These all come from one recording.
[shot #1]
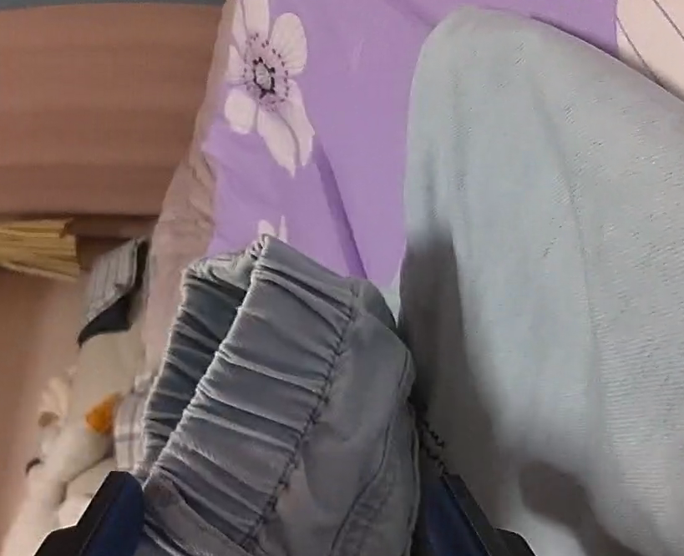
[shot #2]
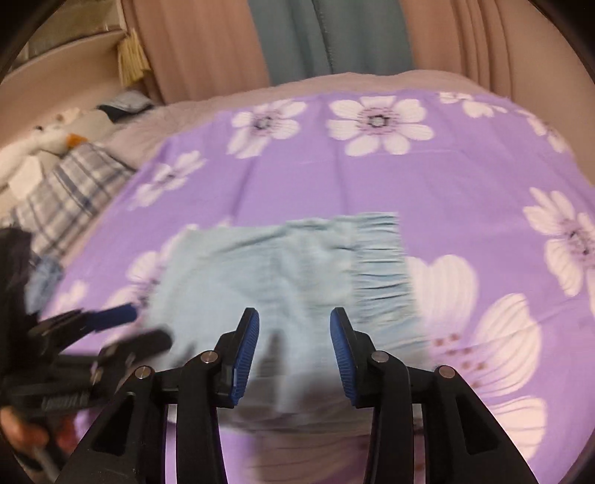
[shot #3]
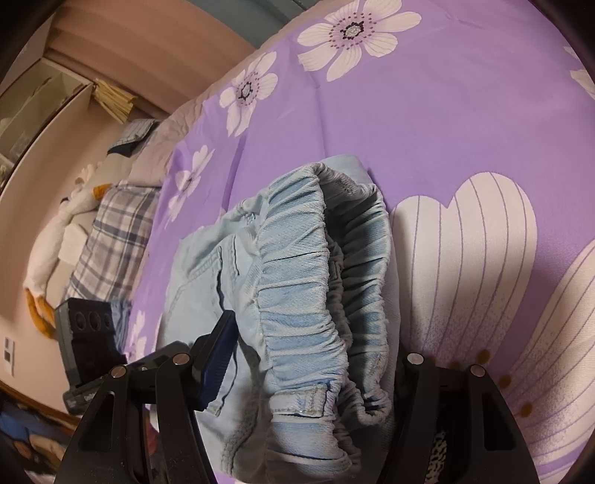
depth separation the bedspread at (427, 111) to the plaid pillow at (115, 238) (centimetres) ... 58.1
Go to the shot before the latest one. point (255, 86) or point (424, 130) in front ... point (424, 130)
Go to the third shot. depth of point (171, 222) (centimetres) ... 55.1
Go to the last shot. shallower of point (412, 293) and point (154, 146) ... point (412, 293)
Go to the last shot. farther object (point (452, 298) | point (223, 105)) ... point (223, 105)
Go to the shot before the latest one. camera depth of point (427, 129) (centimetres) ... 36.8
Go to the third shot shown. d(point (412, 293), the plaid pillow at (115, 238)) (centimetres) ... 100.0
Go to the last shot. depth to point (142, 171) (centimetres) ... 79.7
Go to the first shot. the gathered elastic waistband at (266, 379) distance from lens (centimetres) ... 12.9
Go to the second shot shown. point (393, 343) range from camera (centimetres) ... 14.4
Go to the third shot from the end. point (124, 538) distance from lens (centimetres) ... 9.3
